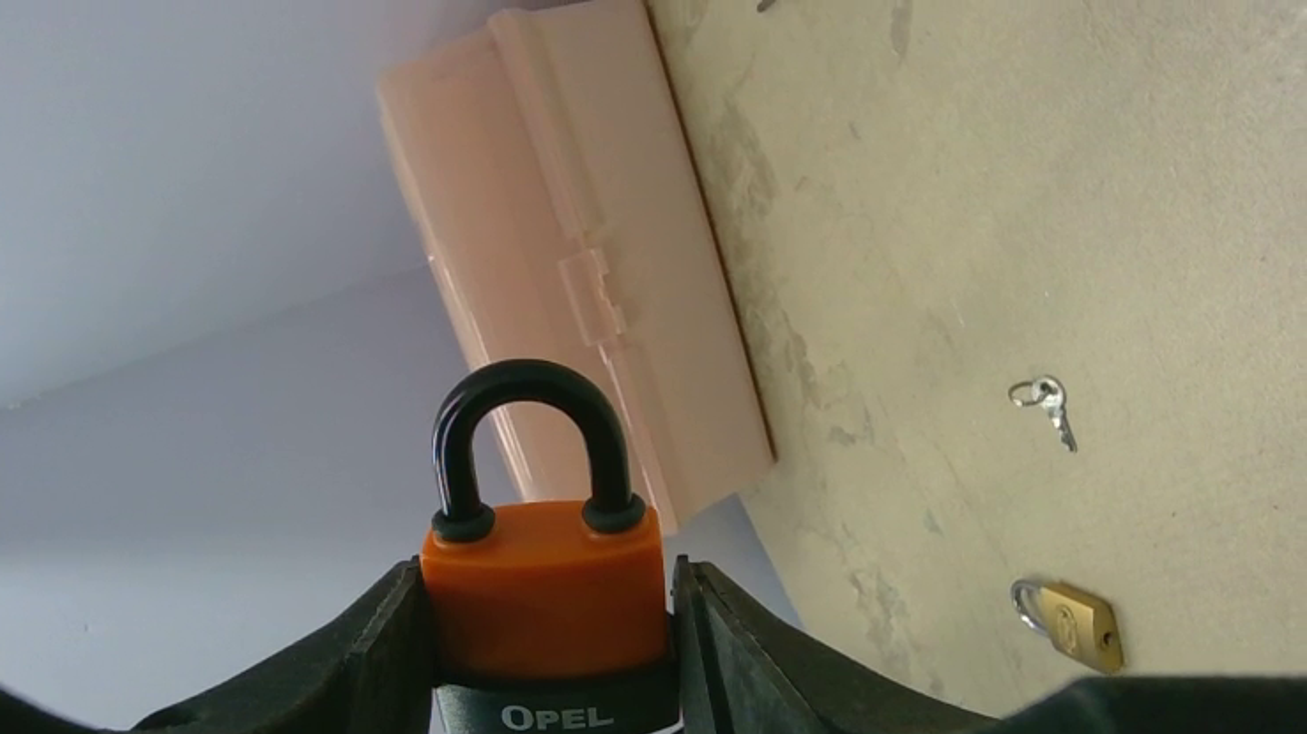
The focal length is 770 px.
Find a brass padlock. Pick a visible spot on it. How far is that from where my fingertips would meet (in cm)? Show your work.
Where the fingertips would meet: at (561, 571), depth ≈ 14.8 cm
Brass padlock: at (1065, 611), depth ≈ 35.8 cm
Forward = object depth − fingertip depth = 35.8 − 14.8 = 21.0 cm
Right of the fingertips ≈ 23.5 cm
Down from the fingertips ≈ 5.7 cm
Distance = √(forward² + right² + down²) = √(21.0² + 23.5² + 5.7²) = 32.0 cm
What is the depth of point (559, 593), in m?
0.130
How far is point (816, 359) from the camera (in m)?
0.532
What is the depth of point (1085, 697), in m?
0.037
